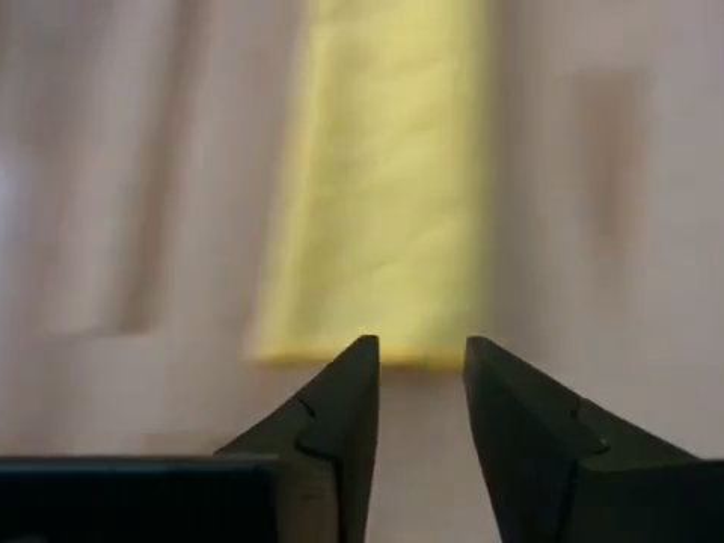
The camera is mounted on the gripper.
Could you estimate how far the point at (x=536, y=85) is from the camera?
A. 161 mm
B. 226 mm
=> B.
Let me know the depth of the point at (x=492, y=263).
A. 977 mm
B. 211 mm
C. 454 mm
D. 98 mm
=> B.
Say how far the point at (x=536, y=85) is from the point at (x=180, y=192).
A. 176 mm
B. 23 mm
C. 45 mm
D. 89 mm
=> A.
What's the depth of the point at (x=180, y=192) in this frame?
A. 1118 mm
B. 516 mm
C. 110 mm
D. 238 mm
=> D.
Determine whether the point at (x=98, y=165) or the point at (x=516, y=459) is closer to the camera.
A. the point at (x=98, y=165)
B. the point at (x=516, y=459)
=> B.
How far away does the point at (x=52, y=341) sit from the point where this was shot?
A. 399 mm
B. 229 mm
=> B.
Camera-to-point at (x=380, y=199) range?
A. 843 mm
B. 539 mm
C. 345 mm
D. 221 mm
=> D.
